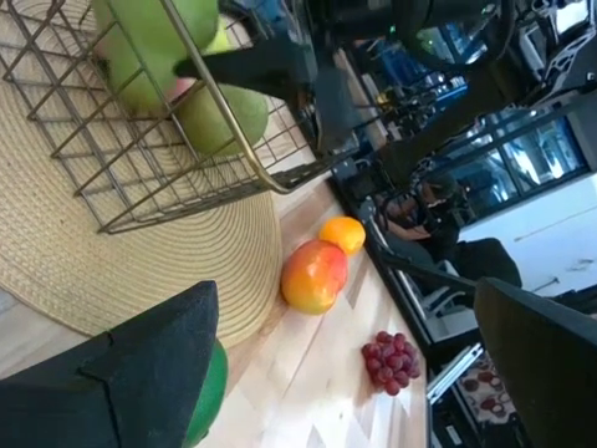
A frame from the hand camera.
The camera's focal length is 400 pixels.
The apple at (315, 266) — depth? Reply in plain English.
I'd say 15.8 inches.
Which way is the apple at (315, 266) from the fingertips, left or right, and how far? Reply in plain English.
I'd say 0.2 inches to the left.
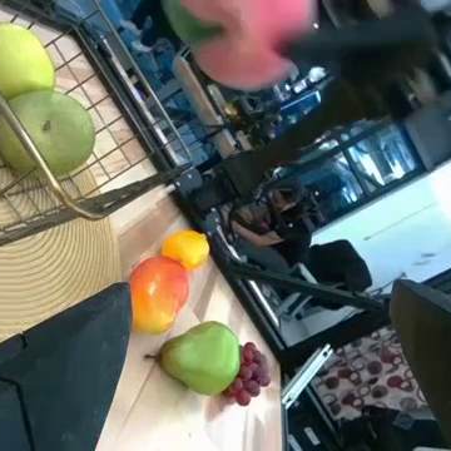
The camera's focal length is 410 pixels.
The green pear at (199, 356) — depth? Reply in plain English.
I'd say 16.4 inches.
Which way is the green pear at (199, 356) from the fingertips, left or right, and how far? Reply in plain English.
I'd say 1.4 inches to the left.
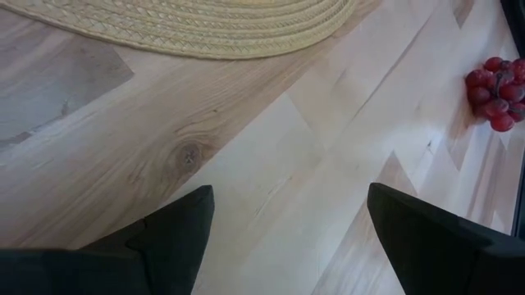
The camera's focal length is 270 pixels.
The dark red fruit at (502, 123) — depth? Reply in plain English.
I'd say 11.0 inches.
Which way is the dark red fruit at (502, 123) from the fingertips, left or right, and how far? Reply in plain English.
I'd say 9.5 inches to the right.
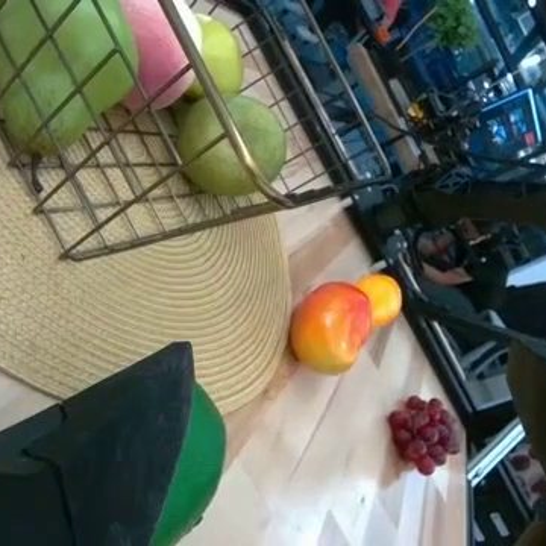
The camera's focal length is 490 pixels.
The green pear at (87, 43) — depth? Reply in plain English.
I'd say 8.8 inches.
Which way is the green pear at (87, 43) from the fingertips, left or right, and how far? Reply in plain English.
I'd say 4.4 inches to the left.
